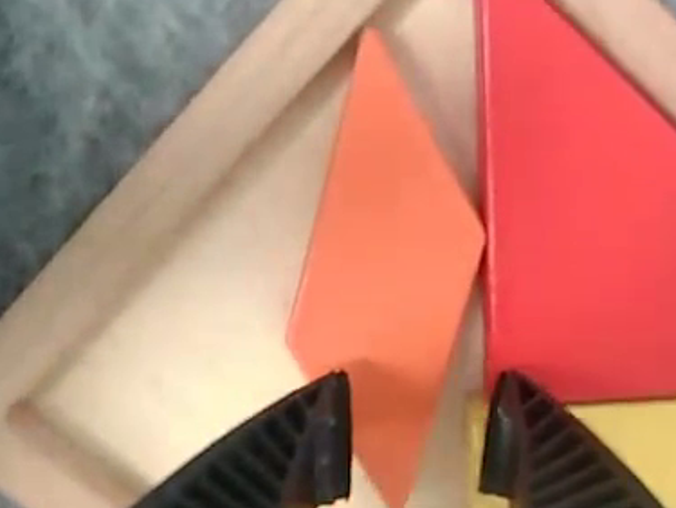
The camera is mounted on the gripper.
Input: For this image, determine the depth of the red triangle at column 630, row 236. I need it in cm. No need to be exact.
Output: Around 12 cm
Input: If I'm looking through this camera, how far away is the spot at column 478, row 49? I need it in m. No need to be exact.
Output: Around 0.12 m
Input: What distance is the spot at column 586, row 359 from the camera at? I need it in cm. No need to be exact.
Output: Around 13 cm
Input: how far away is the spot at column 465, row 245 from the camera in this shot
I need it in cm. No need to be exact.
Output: Around 12 cm
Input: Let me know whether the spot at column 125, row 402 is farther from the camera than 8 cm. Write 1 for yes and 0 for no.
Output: 1
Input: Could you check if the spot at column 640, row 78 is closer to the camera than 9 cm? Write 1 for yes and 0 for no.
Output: 0
